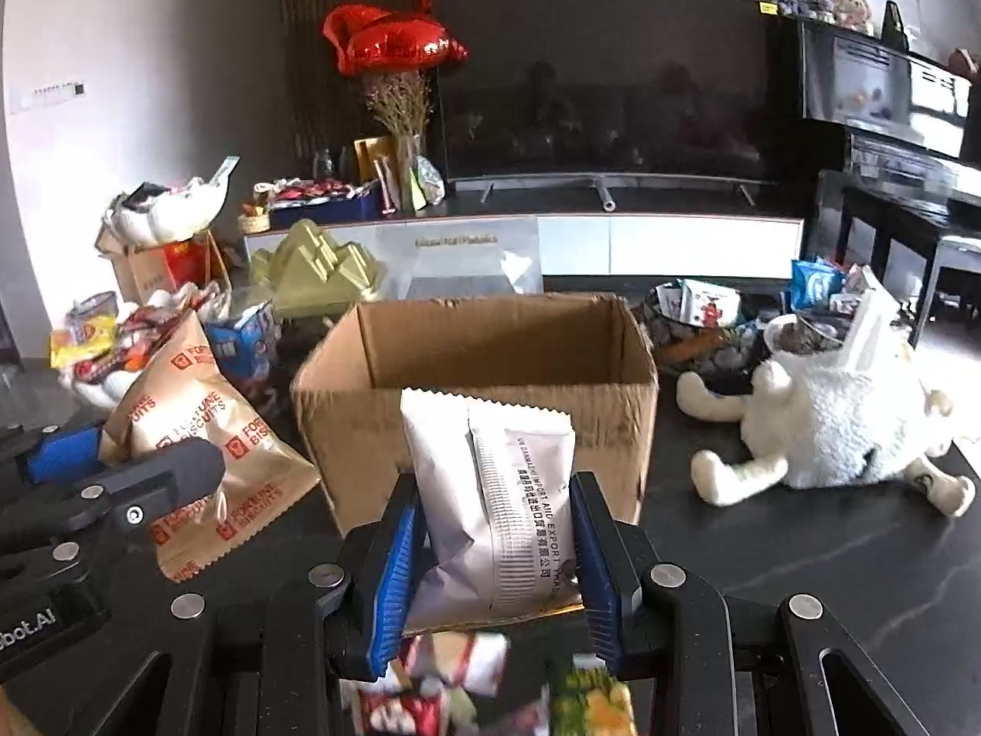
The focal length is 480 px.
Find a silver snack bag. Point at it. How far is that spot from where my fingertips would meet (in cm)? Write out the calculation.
Where the fingertips would meet: pixel (500, 487), depth ≈ 12.9 cm
Silver snack bag: pixel (496, 488), depth ≈ 10.4 cm
Forward = object depth - fingertip depth = 10.4 - 12.9 = -2.5 cm
Right of the fingertips ≈ -0.1 cm
Down from the fingertips ≈ -0.7 cm
Total distance = √(forward² + right² + down²) = √((-2.5)² + (-0.1)² + (-0.7)²) = 2.6 cm
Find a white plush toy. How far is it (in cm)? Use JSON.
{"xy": [836, 434], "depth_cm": 32.5}
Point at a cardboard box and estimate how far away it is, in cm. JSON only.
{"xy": [365, 434], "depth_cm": 29.8}
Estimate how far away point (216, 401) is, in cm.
13.4
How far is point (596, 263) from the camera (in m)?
1.458
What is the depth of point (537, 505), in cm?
10.4
